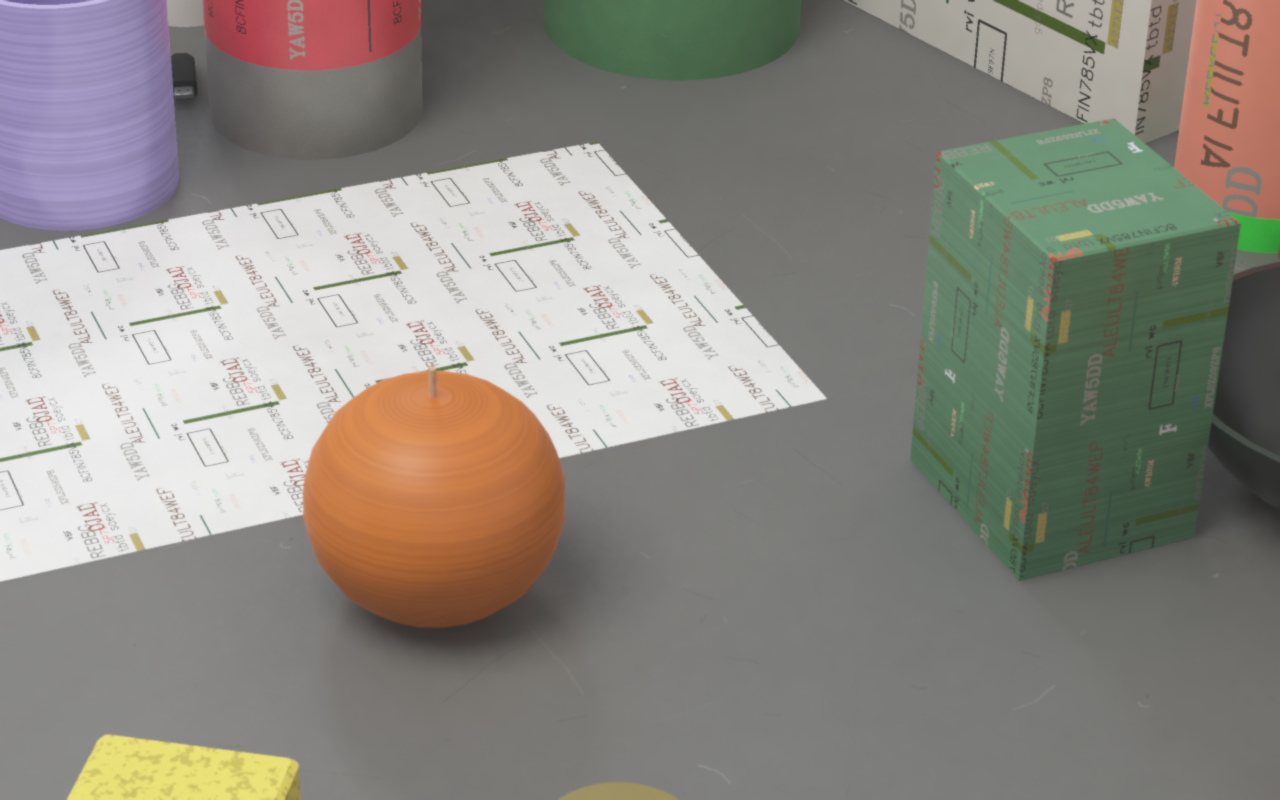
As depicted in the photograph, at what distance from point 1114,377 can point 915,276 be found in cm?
20.4

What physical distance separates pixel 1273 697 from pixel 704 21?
0.452 m

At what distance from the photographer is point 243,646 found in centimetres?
92.0

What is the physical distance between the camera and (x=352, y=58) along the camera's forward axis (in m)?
1.172

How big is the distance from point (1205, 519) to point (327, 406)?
0.305 metres

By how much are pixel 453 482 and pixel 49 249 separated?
12.01 inches

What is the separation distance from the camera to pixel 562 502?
917 mm

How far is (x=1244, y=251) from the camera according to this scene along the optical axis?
1.145 meters

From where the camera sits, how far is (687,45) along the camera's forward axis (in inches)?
49.25

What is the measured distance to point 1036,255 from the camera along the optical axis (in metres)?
0.903

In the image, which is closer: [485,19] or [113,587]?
[113,587]

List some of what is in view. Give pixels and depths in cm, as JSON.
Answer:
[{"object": "plug", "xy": [183, 76], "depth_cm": 123.4}]

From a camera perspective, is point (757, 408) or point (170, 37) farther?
point (170, 37)

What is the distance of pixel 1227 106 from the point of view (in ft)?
3.676

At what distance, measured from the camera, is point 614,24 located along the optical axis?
1252mm

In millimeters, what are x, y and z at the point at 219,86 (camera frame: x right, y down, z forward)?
(-170, -127, 1195)

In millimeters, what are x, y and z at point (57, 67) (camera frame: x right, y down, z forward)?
(-217, -124, 1102)

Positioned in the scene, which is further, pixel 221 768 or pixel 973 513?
pixel 973 513
